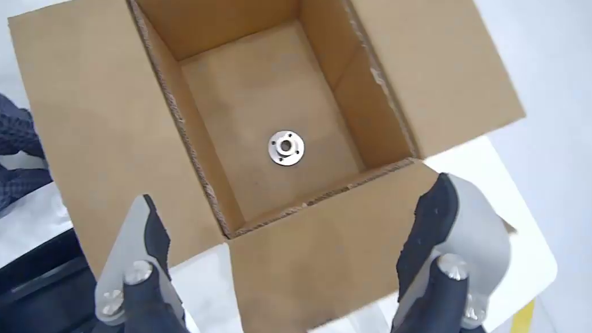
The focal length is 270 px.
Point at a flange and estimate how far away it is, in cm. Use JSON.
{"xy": [286, 146], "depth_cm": 43.8}
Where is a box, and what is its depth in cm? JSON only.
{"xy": [341, 77], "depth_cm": 40.4}
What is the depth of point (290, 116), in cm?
45.0
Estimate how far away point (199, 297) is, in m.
0.43
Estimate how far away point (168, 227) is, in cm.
26.7
